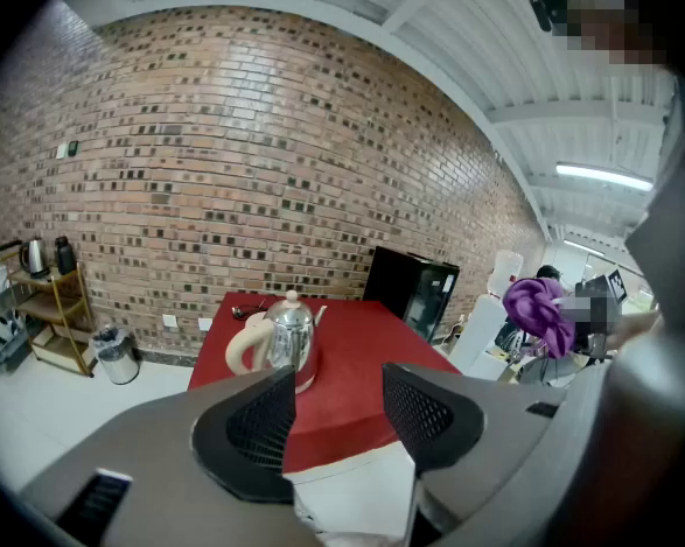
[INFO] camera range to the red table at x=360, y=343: 59 cm
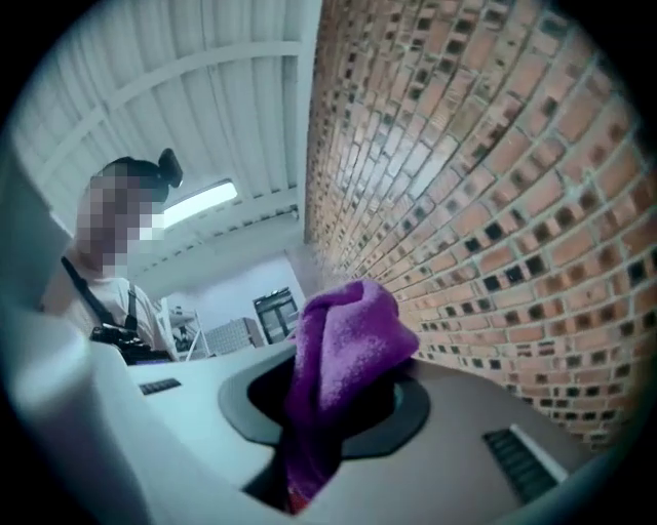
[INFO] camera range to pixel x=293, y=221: 222 cm
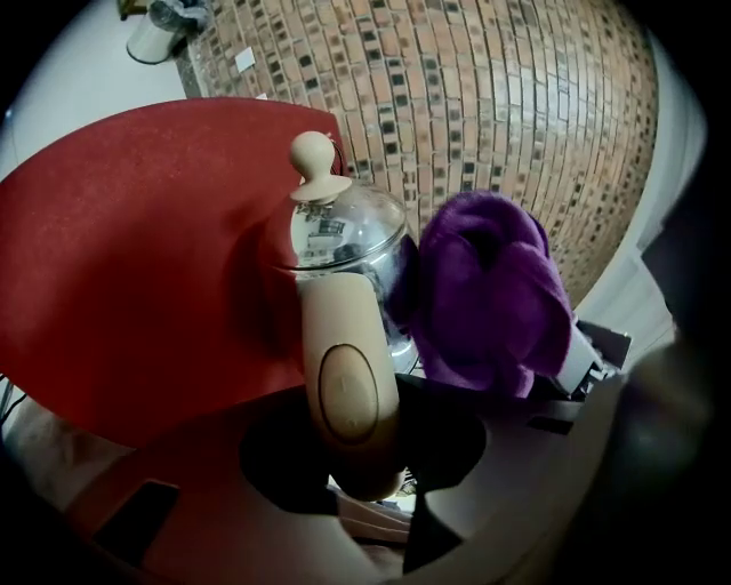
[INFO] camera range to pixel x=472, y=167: 52 cm
